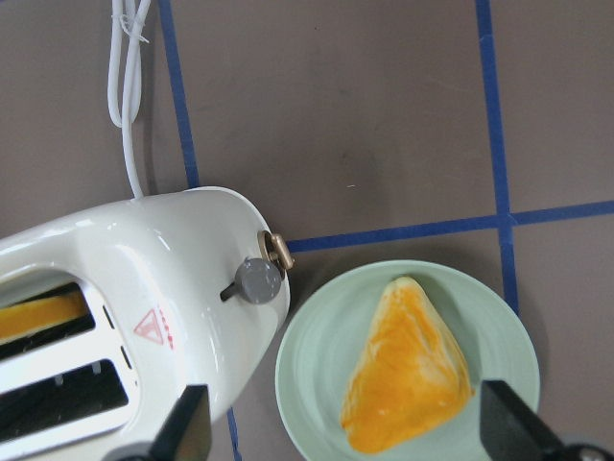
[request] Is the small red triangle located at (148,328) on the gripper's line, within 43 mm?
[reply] no
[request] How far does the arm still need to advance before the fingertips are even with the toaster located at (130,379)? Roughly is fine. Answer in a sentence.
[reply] The approach-axis offset between the TCP and the toaster located at (130,379) is 56 mm.
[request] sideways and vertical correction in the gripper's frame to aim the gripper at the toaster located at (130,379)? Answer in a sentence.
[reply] The in-plane displacement from the gripper axis to the toaster located at (130,379) amounts to 99 mm left and 22 mm down.
